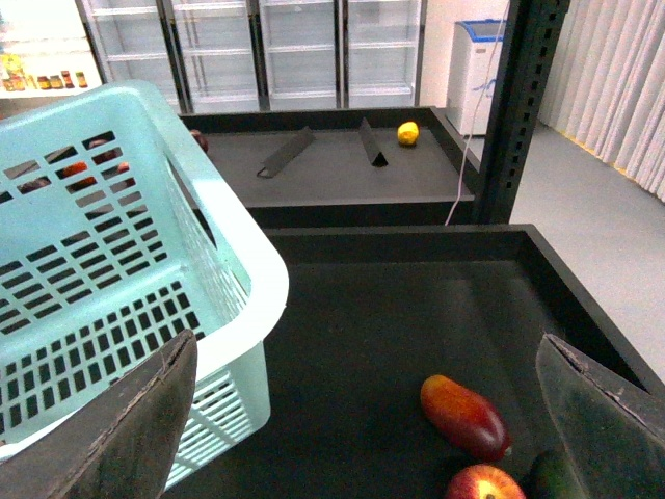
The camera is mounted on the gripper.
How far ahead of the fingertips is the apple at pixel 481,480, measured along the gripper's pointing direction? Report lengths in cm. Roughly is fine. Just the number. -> 17
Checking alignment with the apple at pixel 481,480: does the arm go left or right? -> right
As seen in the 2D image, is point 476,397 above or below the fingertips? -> below
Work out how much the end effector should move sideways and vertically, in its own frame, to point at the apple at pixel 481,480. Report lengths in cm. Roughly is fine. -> 14 right, 33 down
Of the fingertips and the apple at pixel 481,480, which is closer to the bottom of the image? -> the apple at pixel 481,480
